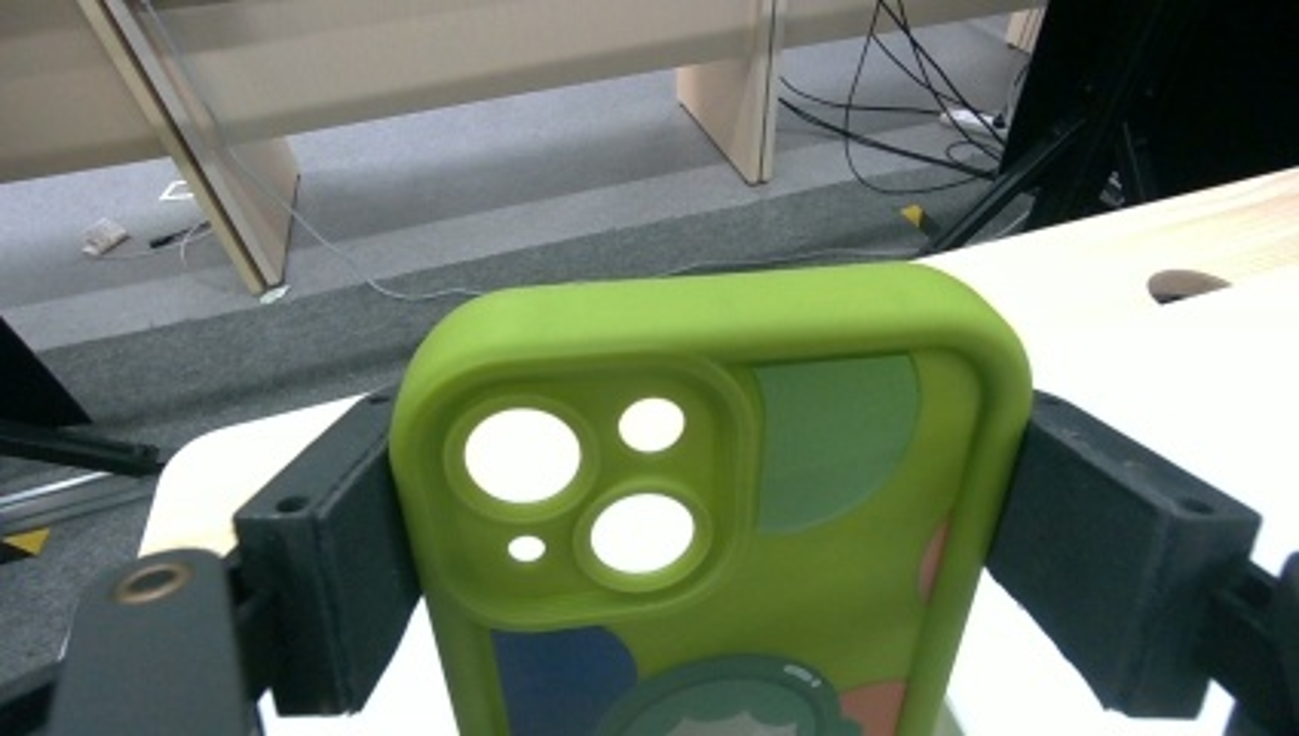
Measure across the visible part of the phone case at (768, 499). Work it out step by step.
Physical size ≈ 6.7 cm
Edge pixels: (402, 499), (1000, 499)
Apparent size = 1000 − 402 = 598 px
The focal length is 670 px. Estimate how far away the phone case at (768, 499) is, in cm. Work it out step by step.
Distance = focal length × physical size / apparent size = 670 × 6.7 / 598 = 7.5 cm
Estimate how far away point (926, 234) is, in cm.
151.7
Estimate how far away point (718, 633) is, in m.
0.082
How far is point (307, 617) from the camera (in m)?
0.063
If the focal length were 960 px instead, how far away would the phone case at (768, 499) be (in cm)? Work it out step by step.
Distance = focal length × physical size / apparent size = 960 × 6.7 / 598 = 10.8 cm
